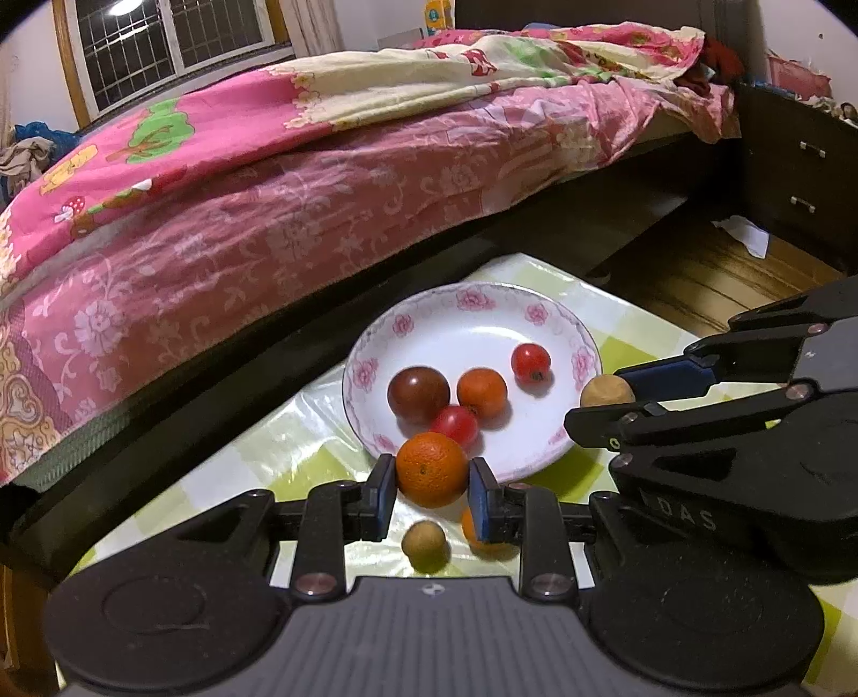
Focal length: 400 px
If you stood behind the lens, would the small tan round fruit at (603, 390) be on your right compared to the orange fruit at (430, 460)? -> yes
If a zoomed-in crop is centered on the small tan round fruit at (603, 390) and I want it on the orange fruit at (430, 460) instead, which way do I slide the crop, right or left? -> left
